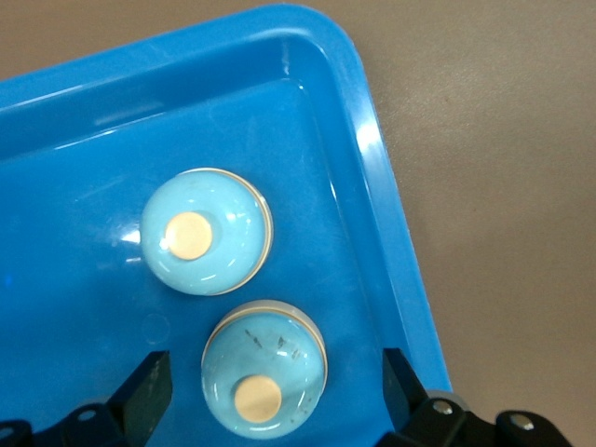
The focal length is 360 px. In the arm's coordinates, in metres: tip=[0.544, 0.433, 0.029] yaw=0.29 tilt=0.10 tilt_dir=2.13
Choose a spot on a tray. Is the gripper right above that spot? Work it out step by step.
Tray: at (255, 93)
Spot straight below the gripper: (276, 356)
Gap right in the picture ~ -0.012 m
Gap up in the picture ~ 0.129 m
Picture right, in the arm's axes = (cos(yaw), sin(yaw)) = (cos(0.29), sin(0.29)) = (0.958, 0.286)
Picture up, in the arm's axes = (-sin(yaw), cos(yaw)) = (-0.286, 0.958)
Move = gap right * picture right + gap up * picture up = -0.012 * (0.958, 0.286) + 0.129 * (-0.286, 0.958) = (-0.048, 0.120) m
Target = tip + move = (0.544, 0.433) + (-0.048, 0.120) = (0.496, 0.553) m
Distance to move = sqrt((-0.048)**2 + 0.120**2) = 0.129 m
Lined up (within 0.02 m)? 0.129 >= 0.02, so no
